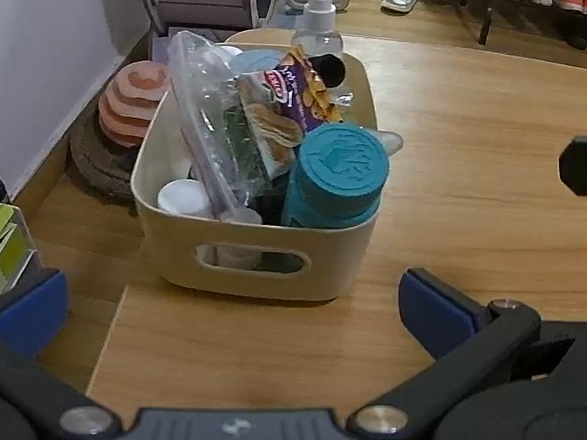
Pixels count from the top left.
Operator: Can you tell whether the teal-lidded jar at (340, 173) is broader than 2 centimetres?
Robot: yes
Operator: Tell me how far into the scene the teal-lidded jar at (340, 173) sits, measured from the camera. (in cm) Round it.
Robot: 23 centimetres
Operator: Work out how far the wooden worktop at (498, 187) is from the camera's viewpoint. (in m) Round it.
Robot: 0.37 metres
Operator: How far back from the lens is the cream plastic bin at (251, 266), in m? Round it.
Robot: 0.28 metres
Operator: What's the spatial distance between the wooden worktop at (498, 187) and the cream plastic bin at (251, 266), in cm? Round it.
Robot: 22 centimetres
